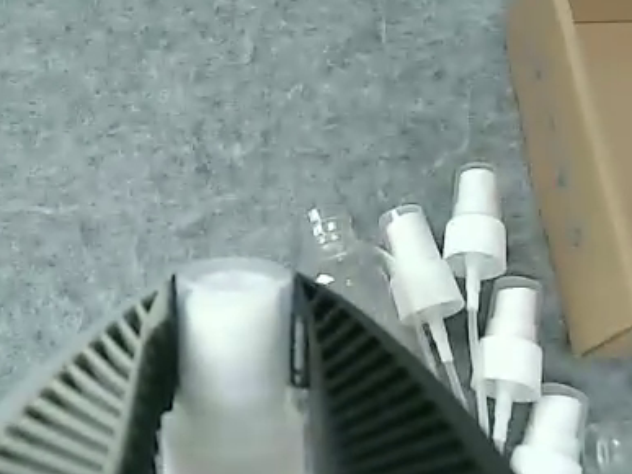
The camera sees point x=113, y=118 at a depth of thirty-five centimetres.
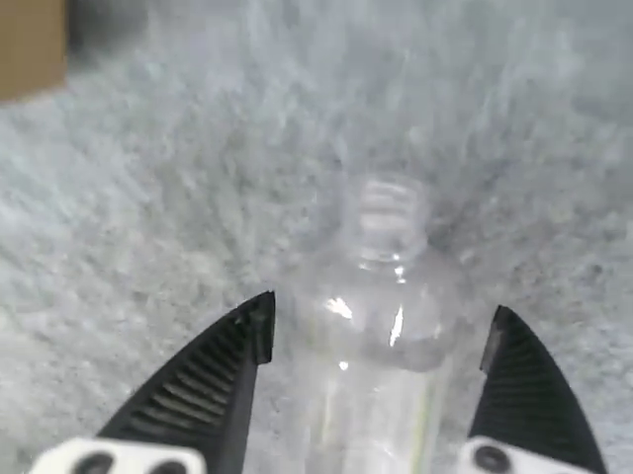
The camera sees point x=423, y=223 at a depth of twelve centimetres.
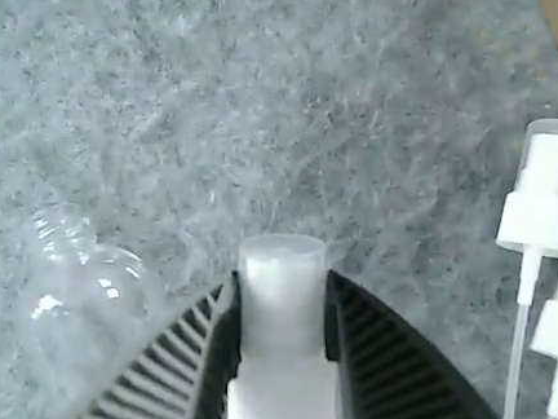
The camera sees point x=74, y=211 at a depth of twenty-four centimetres.
